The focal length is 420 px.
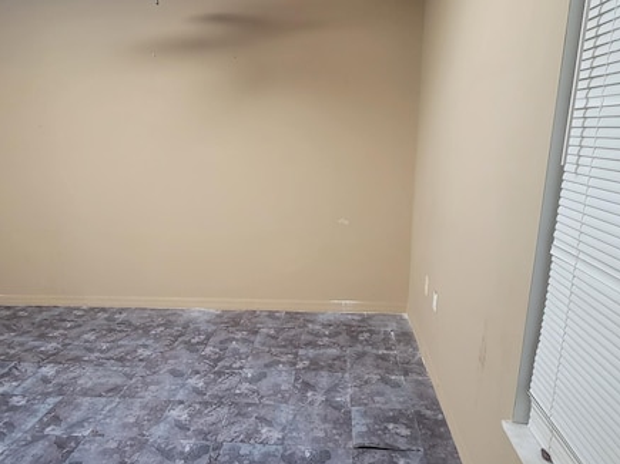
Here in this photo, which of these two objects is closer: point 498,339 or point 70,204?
point 498,339

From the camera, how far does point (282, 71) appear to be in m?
2.99

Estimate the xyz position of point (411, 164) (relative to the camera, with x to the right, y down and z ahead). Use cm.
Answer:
(72, -48, 306)

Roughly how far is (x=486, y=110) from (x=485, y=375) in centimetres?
98

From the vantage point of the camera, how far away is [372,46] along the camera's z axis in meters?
2.92

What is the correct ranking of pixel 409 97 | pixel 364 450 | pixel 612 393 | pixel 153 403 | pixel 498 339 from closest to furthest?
pixel 612 393, pixel 498 339, pixel 364 450, pixel 153 403, pixel 409 97

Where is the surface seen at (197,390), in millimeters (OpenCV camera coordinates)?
(-626, 884, 2225)

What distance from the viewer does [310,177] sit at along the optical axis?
3108 millimetres

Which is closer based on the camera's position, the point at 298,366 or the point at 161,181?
the point at 298,366

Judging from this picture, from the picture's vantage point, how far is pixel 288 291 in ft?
10.8

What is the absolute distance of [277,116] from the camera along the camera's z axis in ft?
9.98

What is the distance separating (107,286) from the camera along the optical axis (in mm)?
3369

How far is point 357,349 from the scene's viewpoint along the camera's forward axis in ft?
8.78

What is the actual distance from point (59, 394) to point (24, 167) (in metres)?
1.92

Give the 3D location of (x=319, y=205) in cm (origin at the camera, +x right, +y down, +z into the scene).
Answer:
(7, -19, 314)

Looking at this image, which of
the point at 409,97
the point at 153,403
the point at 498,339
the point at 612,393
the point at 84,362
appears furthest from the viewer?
the point at 409,97

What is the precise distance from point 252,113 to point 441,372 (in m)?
2.12

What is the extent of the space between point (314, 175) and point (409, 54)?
40.2 inches

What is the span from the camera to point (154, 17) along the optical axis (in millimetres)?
2968

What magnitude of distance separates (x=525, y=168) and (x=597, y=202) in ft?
1.04

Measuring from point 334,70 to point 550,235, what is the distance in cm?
219

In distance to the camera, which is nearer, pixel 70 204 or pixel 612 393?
pixel 612 393

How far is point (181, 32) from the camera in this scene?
2980mm
